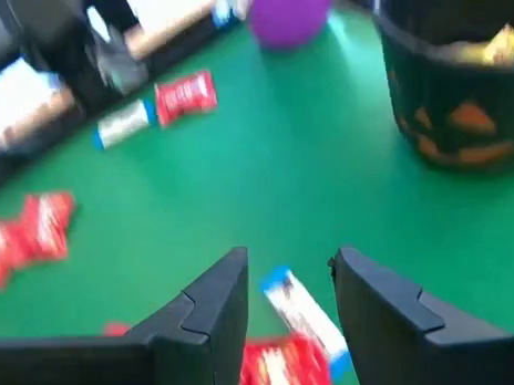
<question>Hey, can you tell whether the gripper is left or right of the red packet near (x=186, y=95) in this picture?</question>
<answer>right</answer>
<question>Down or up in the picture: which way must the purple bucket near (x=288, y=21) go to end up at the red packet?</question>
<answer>down</answer>
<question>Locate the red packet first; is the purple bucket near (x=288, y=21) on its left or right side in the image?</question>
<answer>right</answer>
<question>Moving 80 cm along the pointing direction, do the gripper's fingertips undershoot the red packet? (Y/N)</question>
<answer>N.</answer>
